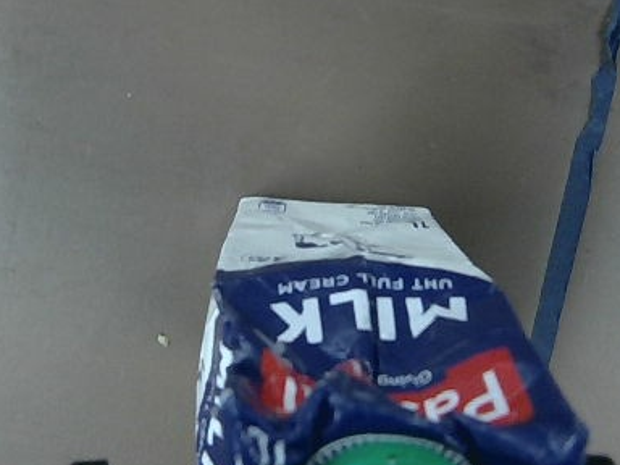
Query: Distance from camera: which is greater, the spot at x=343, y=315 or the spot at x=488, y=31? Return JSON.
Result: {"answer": "spot at x=488, y=31"}
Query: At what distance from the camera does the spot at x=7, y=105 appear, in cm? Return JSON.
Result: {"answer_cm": 27.9}
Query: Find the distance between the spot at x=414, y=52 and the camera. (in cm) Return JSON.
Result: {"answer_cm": 28.1}
